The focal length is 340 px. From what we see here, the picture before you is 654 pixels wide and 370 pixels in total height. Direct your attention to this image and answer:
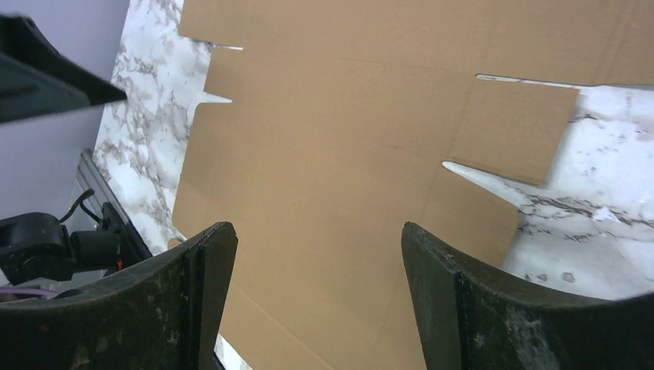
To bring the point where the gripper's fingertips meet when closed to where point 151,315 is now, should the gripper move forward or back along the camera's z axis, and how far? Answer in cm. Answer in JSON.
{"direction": "back", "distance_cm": 6.9}

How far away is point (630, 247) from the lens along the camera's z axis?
6.44 inches

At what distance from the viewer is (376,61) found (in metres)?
0.260

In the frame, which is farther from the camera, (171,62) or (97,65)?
(97,65)

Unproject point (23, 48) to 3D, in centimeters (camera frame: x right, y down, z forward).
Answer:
(-31.0, -14.0, 33.7)

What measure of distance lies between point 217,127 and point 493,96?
0.295 metres

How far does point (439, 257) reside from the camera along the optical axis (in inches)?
3.90

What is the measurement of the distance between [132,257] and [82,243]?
6.9cm

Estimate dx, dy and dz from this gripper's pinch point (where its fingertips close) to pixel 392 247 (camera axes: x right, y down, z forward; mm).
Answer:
(51, 25, 94)

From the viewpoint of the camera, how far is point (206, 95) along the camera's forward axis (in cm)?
41.0

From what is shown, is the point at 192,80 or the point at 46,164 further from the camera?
the point at 46,164

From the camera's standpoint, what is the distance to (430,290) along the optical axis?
0.107m

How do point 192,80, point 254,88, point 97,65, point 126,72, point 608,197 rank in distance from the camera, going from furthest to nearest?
point 97,65 → point 126,72 → point 192,80 → point 254,88 → point 608,197

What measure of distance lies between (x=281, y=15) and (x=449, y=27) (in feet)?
0.586

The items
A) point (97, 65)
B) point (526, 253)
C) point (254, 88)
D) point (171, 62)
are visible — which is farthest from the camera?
point (97, 65)

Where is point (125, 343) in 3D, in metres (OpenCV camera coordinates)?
(-0.043, 0.033, 0.070)

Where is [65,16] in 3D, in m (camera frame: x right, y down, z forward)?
(-0.455, -0.295, 0.572)

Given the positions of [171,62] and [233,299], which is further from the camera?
[171,62]

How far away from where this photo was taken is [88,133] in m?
0.687

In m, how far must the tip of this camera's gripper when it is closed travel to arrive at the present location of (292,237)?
0.161

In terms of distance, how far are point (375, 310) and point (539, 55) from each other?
198 mm

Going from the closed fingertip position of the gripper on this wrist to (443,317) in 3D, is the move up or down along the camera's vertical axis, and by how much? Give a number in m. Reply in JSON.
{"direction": "down", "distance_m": 0.019}

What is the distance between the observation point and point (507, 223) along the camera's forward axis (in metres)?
0.198

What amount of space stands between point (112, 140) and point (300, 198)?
0.485 m

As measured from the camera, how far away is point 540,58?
19.2cm

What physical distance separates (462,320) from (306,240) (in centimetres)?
22.0

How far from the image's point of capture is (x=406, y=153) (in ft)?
0.790
